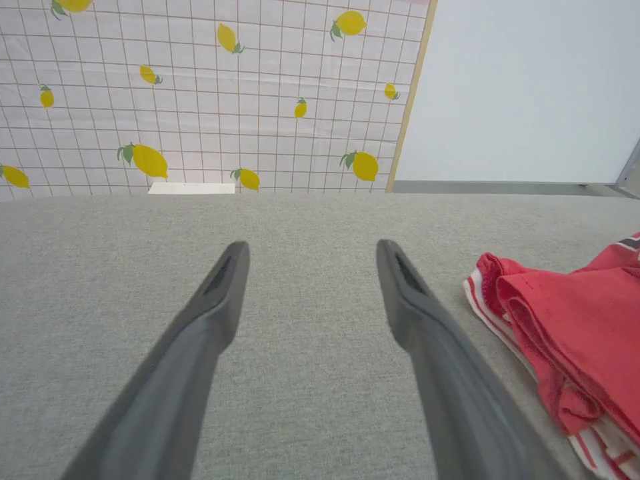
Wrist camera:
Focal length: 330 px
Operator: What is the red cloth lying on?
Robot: The grey surface
Operator: Depth of the lemon-print panel seen at [139, 100] from the viewer? (Unit: centimetres) Answer in a sentence.
Robot: It's roughly 68 centimetres from the lens.
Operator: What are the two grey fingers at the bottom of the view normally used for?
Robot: They are normally used for gripping and picking up objects.
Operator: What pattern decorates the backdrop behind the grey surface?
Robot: It has yellow lemons with green leaves scattered over a white grid of dark lines.
